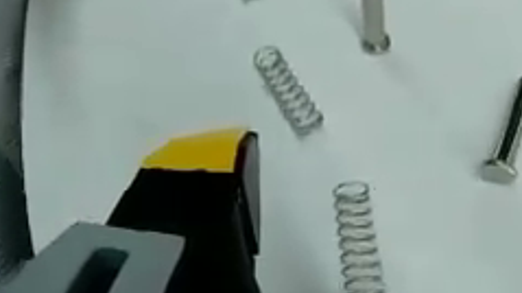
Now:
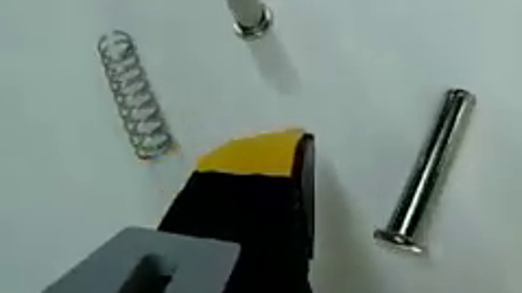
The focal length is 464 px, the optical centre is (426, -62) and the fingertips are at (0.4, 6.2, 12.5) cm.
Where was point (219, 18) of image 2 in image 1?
[348, 41]
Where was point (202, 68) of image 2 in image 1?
[338, 73]
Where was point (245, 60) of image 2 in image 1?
[373, 67]
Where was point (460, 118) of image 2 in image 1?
out of view
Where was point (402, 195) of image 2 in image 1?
[497, 139]
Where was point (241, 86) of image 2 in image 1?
[371, 84]
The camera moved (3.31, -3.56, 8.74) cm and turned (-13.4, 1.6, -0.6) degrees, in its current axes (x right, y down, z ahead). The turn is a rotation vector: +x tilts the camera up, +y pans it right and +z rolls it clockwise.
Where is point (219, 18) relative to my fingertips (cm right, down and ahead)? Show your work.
Match in image 1: (348, 41)
Lens distortion: too large to triangulate
Depth by eye: about 17.3 cm
Right of the camera: about -8.4 cm
Down from the camera: about 3.2 cm
Offset = (right, down, depth) - fingertips = (-8.4, 3.2, 17.3) - (0.4, 6.2, 12.5) = (-8.8, -3.0, 4.8) cm
Is that point where the fingertips would close? no
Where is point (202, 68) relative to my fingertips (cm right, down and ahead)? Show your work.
Match in image 1: (338, 73)
Lens distortion: too large to triangulate
Depth by eye: about 15.8 cm
Right of the camera: about -8.6 cm
Down from the camera: about 5.0 cm
Offset = (right, down, depth) - fingertips = (-8.6, 5.0, 15.8) - (0.4, 6.2, 12.5) = (-9.0, -1.2, 3.3) cm
Is that point where the fingertips would close? no
